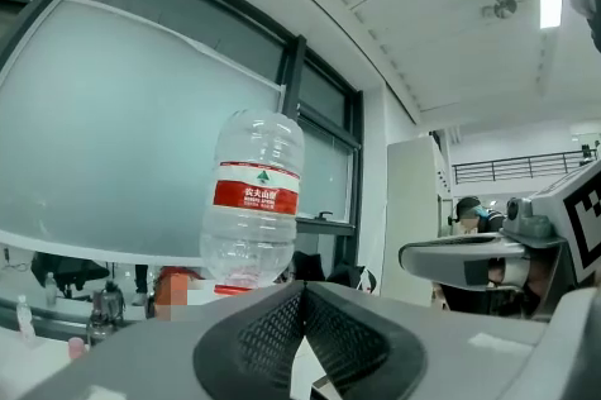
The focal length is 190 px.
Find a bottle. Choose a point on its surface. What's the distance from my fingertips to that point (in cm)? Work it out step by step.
Where the fingertips would meet: pixel (313, 280), depth ≈ 11.0 cm
Bottle: pixel (249, 222), depth ≈ 38.2 cm
Forward = object depth - fingertip depth = 38.2 - 11.0 = 27.2 cm
Right of the fingertips ≈ -11.2 cm
Down from the fingertips ≈ 0.7 cm
Distance = √(forward² + right² + down²) = √(27.2² + (-11.2)² + 0.7²) = 29.4 cm
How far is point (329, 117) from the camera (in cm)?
171.6
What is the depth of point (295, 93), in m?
1.222
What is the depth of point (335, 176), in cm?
161.1
